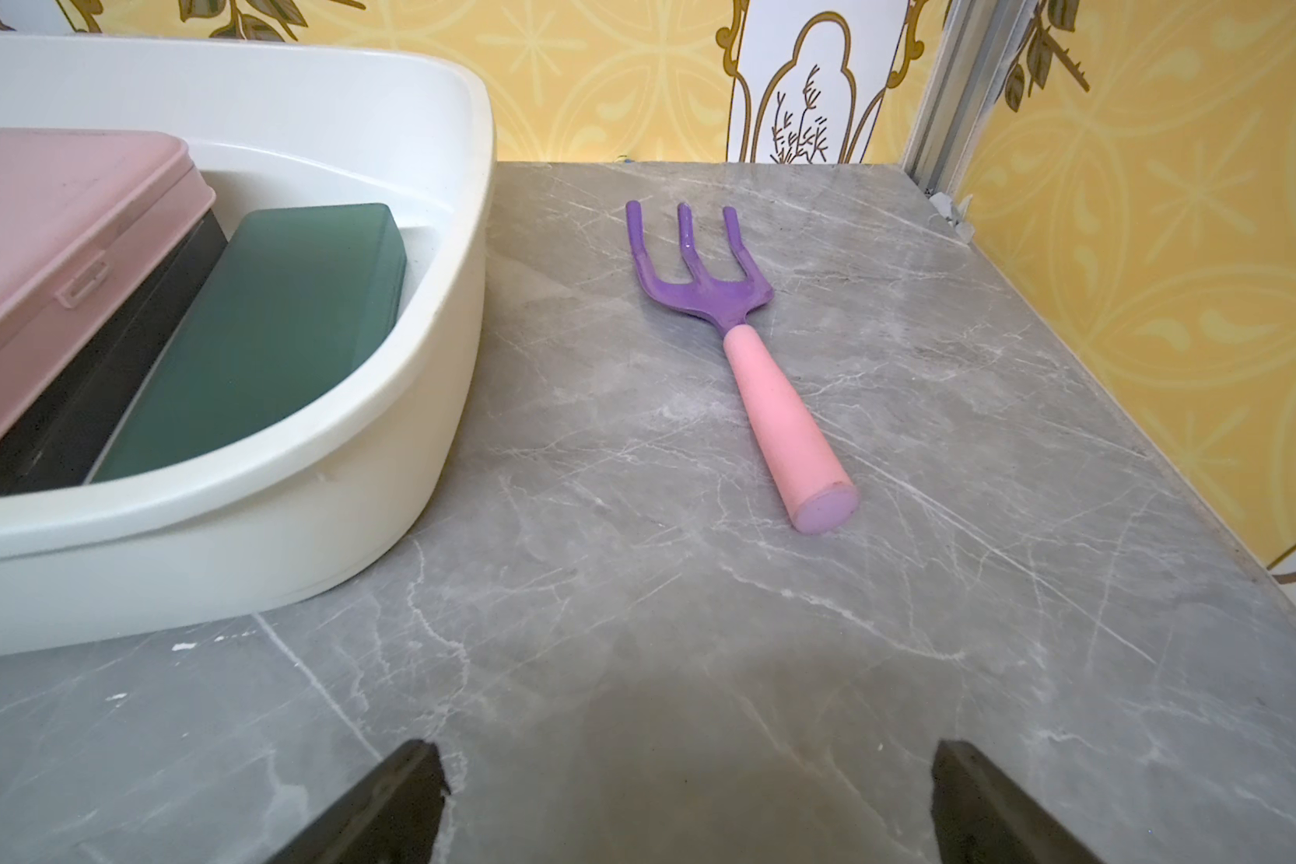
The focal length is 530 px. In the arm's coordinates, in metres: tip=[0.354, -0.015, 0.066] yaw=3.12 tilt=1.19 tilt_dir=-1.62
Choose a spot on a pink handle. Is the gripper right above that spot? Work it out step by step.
Pink handle: at (814, 487)
Going straight down, the gripper lands at: (659, 837)
Error right in the picture ≈ 0.053 m
Error up in the picture ≈ 0.097 m
Picture right, in the arm's axes = (cos(yaw), sin(yaw)) = (cos(3.12), sin(3.12)) = (-1.000, 0.022)
Picture up, in the arm's axes = (-sin(yaw), cos(yaw)) = (-0.022, -1.000)
Move = error right × picture right + error up × picture up = 0.053 × (-1.000, 0.022) + 0.097 × (-0.022, -1.000) = (-0.055, -0.096) m
Goal = tip + move = (0.354, -0.015) + (-0.055, -0.096) = (0.299, -0.111) m
Length of the move = √((-0.055)² + (-0.096)²) = 0.111 m
Lined up (within 0.02 m)? 0.111 ≥ 0.02, so no
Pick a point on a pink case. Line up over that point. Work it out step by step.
Pink case: at (52, 215)
Going straight down, the gripper lands at: (659, 837)
Error right in the picture ≈ -0.236 m
Error up in the picture ≈ 0.170 m
Picture right, in the arm's axes = (cos(yaw), sin(yaw)) = (cos(3.12), sin(3.12)) = (-1.000, 0.022)
Picture up, in the arm's axes = (-sin(yaw), cos(yaw)) = (-0.022, -1.000)
Move = error right × picture right + error up × picture up = -0.236 × (-1.000, 0.022) + 0.170 × (-0.022, -1.000) = (0.232, -0.175) m
Goal = tip + move = (0.354, -0.015) + (0.232, -0.175) = (0.586, -0.190) m
Length of the move = √(0.232² + (-0.175)²) = 0.291 m
Already lined up (within 0.02 m)? 0.291 ≥ 0.02, so no
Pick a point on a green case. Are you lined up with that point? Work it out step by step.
Green case: at (291, 316)
Going straight down, the gripper lands at: (659, 837)
Error right in the picture ≈ -0.159 m
Error up in the picture ≈ 0.162 m
Picture right, in the arm's axes = (cos(yaw), sin(yaw)) = (cos(3.12), sin(3.12)) = (-1.000, 0.022)
Picture up, in the arm's axes = (-sin(yaw), cos(yaw)) = (-0.022, -1.000)
Move = error right × picture right + error up × picture up = -0.159 × (-1.000, 0.022) + 0.162 × (-0.022, -1.000) = (0.155, -0.165) m
Goal = tip + move = (0.354, -0.015) + (0.155, -0.165) = (0.509, -0.180) m
Length of the move = √(0.155² + (-0.165)²) = 0.226 m
Lined up (within 0.02 m)? 0.226 ≥ 0.02, so no
